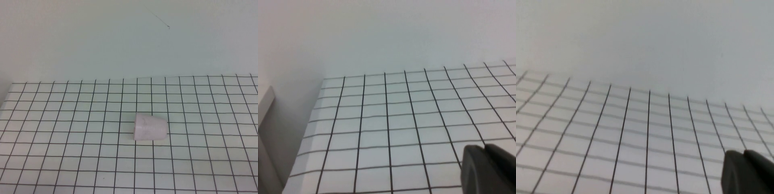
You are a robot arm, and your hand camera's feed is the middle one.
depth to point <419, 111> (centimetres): 53.4
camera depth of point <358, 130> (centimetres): 48.2
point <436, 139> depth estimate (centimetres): 45.6
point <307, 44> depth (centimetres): 60.1
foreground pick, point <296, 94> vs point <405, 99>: point <405, 99>
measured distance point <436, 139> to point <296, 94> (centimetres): 41.0
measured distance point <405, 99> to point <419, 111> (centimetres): 5.8
